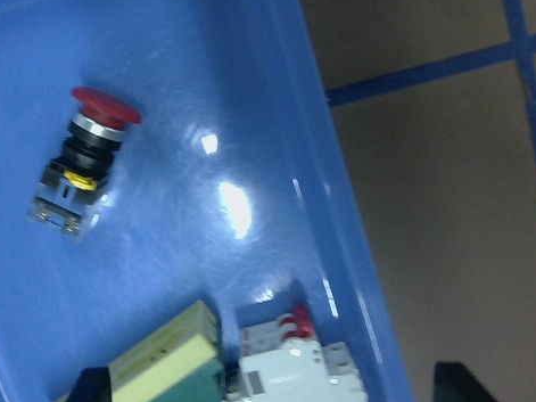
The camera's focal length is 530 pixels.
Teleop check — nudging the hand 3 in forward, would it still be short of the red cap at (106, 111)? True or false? true
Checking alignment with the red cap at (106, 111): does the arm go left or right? left
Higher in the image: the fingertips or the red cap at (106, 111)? the red cap at (106, 111)
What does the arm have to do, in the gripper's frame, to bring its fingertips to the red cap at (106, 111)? left 2.9 in, up 3.3 in and forward 4.5 in
